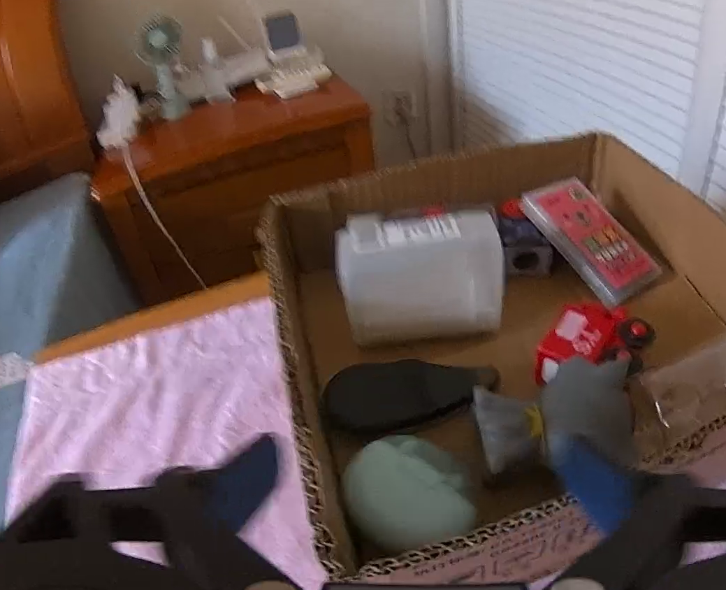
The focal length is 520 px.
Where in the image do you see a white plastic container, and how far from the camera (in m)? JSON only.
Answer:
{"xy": [423, 282], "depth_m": 0.259}

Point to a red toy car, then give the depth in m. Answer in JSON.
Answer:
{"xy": [591, 338], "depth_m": 0.229}

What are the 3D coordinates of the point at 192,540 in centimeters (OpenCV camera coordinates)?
(-2.8, 3.8, 7.2)

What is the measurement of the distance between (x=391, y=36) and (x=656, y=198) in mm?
1001

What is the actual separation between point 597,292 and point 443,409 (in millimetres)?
120

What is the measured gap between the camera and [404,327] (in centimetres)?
27.5

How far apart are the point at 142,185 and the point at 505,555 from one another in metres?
0.761

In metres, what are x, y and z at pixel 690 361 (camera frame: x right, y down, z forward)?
(0.140, 0.028, 0.191)

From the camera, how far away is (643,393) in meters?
0.190

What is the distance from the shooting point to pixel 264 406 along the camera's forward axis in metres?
0.289

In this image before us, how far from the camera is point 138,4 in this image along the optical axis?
0.890 m

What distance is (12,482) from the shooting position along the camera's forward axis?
265 mm

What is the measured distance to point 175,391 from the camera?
0.306 meters

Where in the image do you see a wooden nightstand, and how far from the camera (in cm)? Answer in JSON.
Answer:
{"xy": [235, 156], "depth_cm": 78.3}

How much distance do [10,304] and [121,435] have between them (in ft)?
1.416

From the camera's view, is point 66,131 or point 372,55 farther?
point 372,55

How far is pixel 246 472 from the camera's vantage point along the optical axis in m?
0.114

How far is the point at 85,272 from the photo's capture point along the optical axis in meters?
0.681

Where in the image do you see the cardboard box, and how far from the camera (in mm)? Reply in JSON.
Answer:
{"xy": [695, 239], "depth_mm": 270}

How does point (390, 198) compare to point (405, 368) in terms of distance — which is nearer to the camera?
point (405, 368)

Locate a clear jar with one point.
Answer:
(724, 373)

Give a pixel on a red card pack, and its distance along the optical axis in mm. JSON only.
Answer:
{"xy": [591, 240], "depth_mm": 291}

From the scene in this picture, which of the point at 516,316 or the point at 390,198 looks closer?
the point at 516,316
